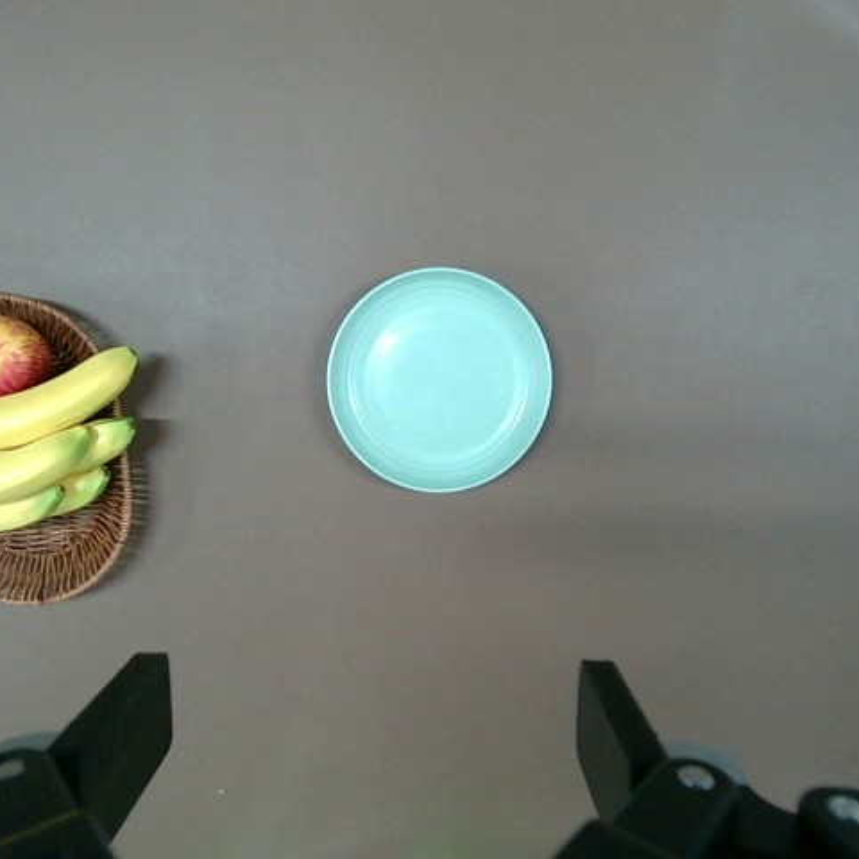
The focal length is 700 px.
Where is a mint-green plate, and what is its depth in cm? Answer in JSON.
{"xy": [439, 371], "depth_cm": 63.1}
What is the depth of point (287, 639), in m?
0.67
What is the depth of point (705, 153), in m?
0.61
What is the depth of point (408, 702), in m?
0.68
